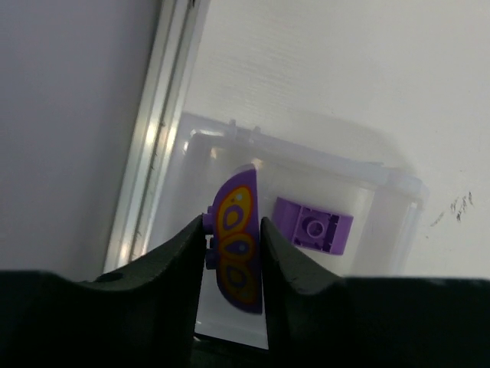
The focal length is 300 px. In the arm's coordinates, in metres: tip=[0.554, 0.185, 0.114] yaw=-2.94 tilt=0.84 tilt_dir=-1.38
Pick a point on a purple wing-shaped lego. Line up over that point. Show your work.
Purple wing-shaped lego: at (239, 238)
Spot straight below the gripper: (232, 221)
Gap right in the image ≈ 0.004 m
Gap up in the image ≈ -0.002 m
Image right, in the arm's axes = (cos(yaw), sin(yaw)) = (cos(-2.94), sin(-2.94)) = (-0.980, -0.200)
Image up, in the arm's axes = (-sin(yaw), cos(yaw)) = (0.200, -0.980)
Move = gap right · image right + gap up · image up = 0.004 · (-0.980, -0.200) + (-0.002) · (0.200, -0.980) = (-0.004, 0.001) m
New position = tip + move = (0.554, 0.185) + (-0.004, 0.001) = (0.550, 0.186) m
Length of the move = √((-0.004)² + 0.001²) = 0.004 m
Already lined up (within 0.02 m)? 0.004 < 0.02, so yes
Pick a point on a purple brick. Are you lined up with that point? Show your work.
Purple brick: at (314, 228)
Spot straight below the gripper: (232, 221)
Gap right in the image ≈ 0.062 m
Gap up in the image ≈ -0.017 m
Image right, in the arm's axes = (cos(yaw), sin(yaw)) = (cos(-2.94), sin(-2.94)) = (-0.980, -0.200)
Image up, in the arm's axes = (-sin(yaw), cos(yaw)) = (0.200, -0.980)
Move = gap right · image right + gap up · image up = 0.062 · (-0.980, -0.200) + (-0.017) · (0.200, -0.980) = (-0.064, 0.004) m
New position = tip + move = (0.554, 0.185) + (-0.064, 0.004) = (0.490, 0.189) m
Length of the move = √((-0.064)² + 0.004²) = 0.064 m
Lined up (within 0.02 m)? 0.064 ≥ 0.02, so no
